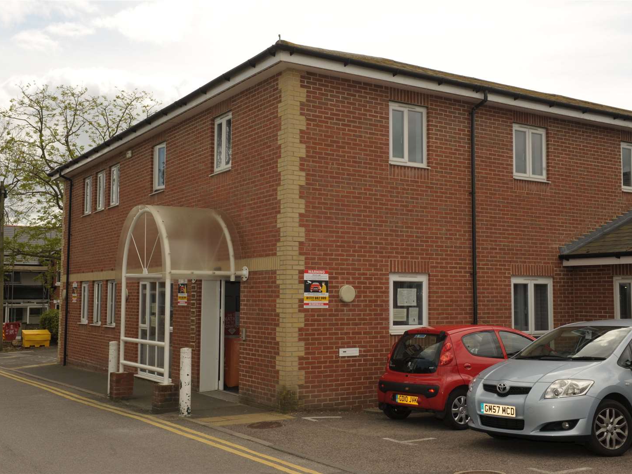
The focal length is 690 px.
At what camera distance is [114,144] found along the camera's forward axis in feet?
60.0

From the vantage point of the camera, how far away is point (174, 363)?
15105 millimetres

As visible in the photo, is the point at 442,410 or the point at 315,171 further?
the point at 315,171

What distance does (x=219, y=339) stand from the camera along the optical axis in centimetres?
1413

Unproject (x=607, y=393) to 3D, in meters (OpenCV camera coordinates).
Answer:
(3.19, 1.71, 7.55)

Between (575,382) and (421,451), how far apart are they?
1946 mm

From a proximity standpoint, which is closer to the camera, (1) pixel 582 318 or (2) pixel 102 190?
(1) pixel 582 318

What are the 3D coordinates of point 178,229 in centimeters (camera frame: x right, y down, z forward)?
(-243, -13, 1221)

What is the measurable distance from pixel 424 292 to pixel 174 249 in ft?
15.2

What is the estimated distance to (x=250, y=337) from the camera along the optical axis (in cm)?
1231

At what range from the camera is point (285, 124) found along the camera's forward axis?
11.6 meters

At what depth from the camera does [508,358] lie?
1002 centimetres

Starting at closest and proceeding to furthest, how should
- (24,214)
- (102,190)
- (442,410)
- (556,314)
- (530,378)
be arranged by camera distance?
(530,378) < (442,410) < (556,314) < (102,190) < (24,214)

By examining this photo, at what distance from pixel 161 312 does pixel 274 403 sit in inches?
213

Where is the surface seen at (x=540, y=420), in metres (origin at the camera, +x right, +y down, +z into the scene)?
(2.41, 1.98, 7.43)

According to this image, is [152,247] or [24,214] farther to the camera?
[24,214]

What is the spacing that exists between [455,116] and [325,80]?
2.98m

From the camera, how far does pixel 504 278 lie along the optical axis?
13.8m

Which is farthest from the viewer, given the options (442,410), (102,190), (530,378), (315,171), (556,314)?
(102,190)

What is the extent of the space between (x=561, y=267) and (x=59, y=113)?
97.1ft

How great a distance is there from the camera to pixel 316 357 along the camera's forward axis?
11399 mm

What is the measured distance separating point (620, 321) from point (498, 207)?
5.26 m

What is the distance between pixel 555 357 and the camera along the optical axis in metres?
8.36
